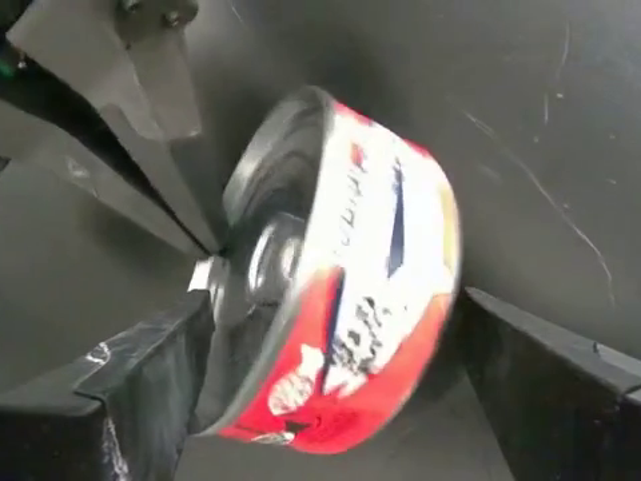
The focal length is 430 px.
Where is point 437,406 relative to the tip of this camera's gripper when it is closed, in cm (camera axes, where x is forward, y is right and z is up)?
(2.3, 2.9, -3.3)

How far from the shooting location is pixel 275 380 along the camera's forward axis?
88 millimetres

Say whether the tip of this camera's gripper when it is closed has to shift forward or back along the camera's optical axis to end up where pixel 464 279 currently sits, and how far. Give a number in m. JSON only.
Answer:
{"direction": "forward", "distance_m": 0.028}

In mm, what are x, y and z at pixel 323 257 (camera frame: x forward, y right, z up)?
(86, 1, -3)

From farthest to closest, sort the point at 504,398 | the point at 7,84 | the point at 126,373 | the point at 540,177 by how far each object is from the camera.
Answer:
1. the point at 540,177
2. the point at 7,84
3. the point at 504,398
4. the point at 126,373

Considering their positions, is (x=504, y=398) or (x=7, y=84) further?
(x=7, y=84)

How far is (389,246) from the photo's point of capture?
0.303 feet

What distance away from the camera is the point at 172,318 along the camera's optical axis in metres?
0.09

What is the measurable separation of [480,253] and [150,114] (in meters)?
0.10

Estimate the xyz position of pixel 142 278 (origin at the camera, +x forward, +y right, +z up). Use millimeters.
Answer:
(178, -74, -16)

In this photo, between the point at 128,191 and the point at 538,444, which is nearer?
the point at 538,444

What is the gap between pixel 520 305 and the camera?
0.13 meters

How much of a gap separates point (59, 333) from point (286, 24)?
165 millimetres

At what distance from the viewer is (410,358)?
97mm

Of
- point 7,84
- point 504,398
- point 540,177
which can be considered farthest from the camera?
point 540,177

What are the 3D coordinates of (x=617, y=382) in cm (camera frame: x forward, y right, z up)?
(6.3, 4.2, -2.0)

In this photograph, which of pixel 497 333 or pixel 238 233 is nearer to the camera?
pixel 497 333

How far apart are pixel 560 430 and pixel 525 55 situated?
0.394ft

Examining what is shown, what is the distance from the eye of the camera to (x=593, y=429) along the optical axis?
0.07 metres

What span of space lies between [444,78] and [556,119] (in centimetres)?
3.9

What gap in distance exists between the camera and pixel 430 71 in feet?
0.50

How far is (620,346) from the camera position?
0.12 meters

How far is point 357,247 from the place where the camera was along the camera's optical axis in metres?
0.09

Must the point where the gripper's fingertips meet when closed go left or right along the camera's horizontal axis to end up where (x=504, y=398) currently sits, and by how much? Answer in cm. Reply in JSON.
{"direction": "right", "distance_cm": 3.0}

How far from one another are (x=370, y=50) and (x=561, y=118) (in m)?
0.07

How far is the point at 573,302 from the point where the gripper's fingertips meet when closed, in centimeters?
6.9
